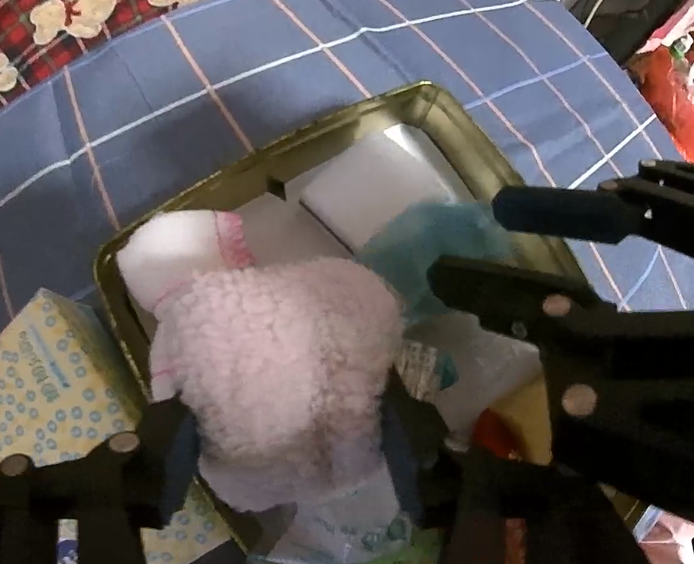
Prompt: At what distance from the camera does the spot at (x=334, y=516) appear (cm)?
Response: ~11.5 cm

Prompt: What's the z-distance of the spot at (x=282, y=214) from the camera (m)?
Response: ~0.194 m

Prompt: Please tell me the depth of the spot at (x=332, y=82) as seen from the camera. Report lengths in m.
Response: ~0.237 m

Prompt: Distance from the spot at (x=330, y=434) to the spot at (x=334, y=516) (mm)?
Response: ~43 mm

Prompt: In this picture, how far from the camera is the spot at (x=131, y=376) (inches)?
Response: ~6.1 in

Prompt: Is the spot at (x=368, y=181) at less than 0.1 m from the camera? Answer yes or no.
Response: no

